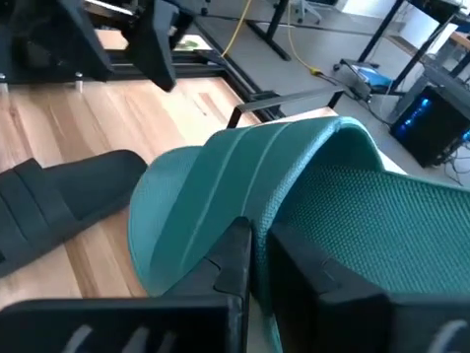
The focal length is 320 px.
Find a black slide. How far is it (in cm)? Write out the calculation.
Position in the image: (29, 209)
Edges: (5, 172), (50, 249)
Span in pixels = √((50 − 5)² + (249 − 172)²) = 89 px
Real span ≈ 9.3 cm
Depth = focal length × real span / span in pixels = 320 × 9.3 / 89 = 33.4 cm
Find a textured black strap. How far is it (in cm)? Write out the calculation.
Position in the image: (61, 221)
Edges: (24, 161), (68, 231)
Span in pixels = √((68 − 24)² + (231 − 161)²) = 83 px
Real span ≈ 9.1 cm
Depth = focal length × real span / span in pixels = 320 × 9.1 / 83 = 35.1 cm
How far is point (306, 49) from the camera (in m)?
3.434
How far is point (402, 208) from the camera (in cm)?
13.5
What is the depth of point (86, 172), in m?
0.395
